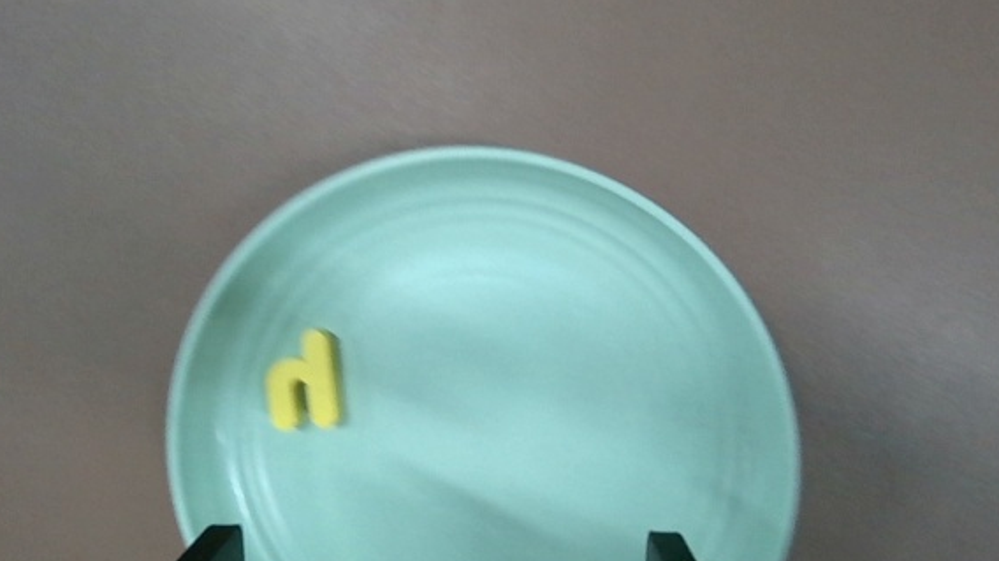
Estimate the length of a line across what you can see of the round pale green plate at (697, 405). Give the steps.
Physical size ≈ 19.8 cm
Edges: (166, 434), (797, 434)
Apparent size = 797 - 166 = 631 px
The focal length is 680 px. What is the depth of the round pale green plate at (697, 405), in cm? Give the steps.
Distance = focal length * physical size / apparent size = 680 * 19.8 / 631 = 21.3 cm
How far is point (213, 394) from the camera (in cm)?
23.0
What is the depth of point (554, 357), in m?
0.230
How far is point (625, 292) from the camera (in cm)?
22.2
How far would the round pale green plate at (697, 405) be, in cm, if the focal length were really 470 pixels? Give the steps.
Distance = focal length * physical size / apparent size = 470 * 19.8 / 631 = 14.7 cm
